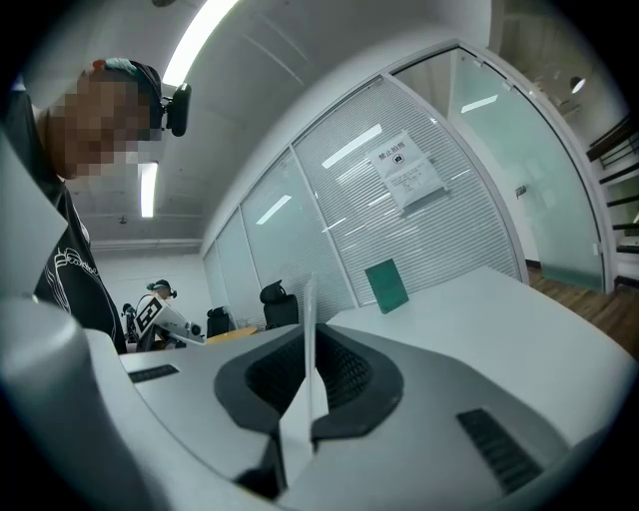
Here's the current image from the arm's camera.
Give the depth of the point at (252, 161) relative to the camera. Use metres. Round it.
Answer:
1.74 m.
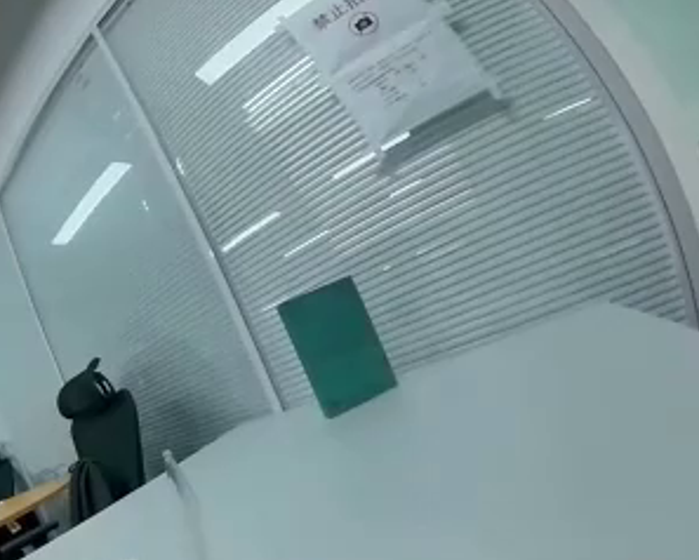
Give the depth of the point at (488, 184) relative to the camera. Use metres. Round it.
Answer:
0.87 m.
